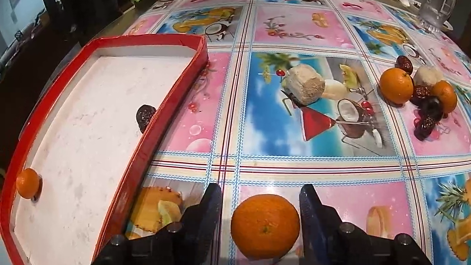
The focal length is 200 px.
Give your best guess for how wide the pale peeled sugarcane chunk seen at x=304, y=82 is. No need to be exact. Tell me briefly.

Looks like 0.03 meters.

Which one is deeper in the image, the orange seen at x=266, y=223 or the pale peeled sugarcane chunk seen at x=304, y=82? Tell me briefly.

It's the pale peeled sugarcane chunk.

the depth at the tray seen at x=114, y=68? No need to be exact. Tell me briefly.

The tray seen at x=114, y=68 sits about 0.20 meters away.

